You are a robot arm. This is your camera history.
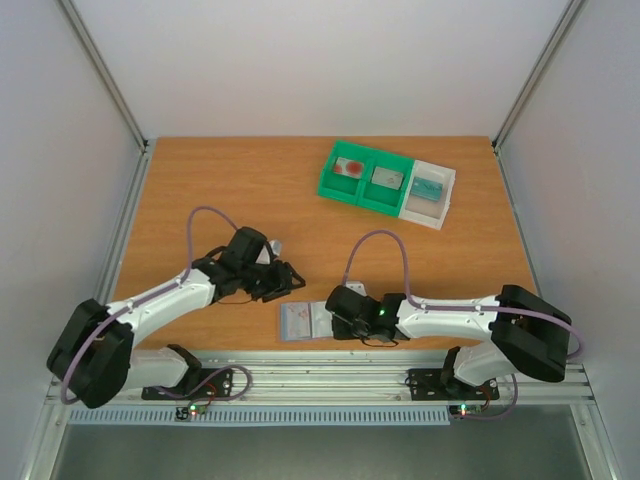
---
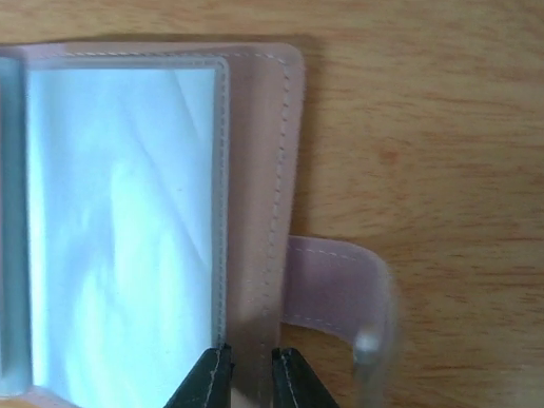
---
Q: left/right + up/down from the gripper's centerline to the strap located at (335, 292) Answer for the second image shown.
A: Depth aside, aligning with the strap located at (335, 292) needs a move of 2 centimetres to the right and 2 centimetres up.
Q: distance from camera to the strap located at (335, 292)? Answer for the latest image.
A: Seen from the camera, the strap located at (335, 292) lies at a depth of 9 centimetres.
